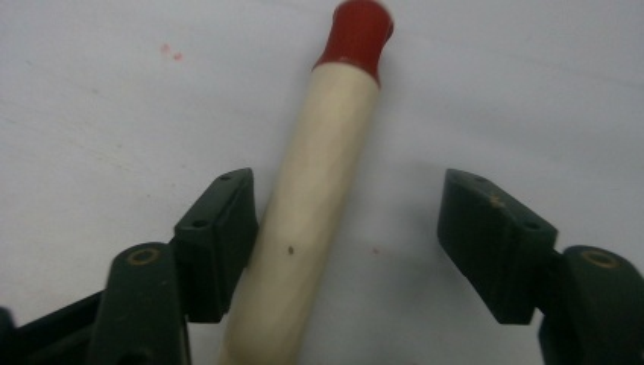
How far is the spot at (435, 198) from where the picture was taken? Use cm. Leave out the unit.
11.9
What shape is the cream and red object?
long, rounded rod
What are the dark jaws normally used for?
gripping objects
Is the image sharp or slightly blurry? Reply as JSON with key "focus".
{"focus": "slightly blurry"}
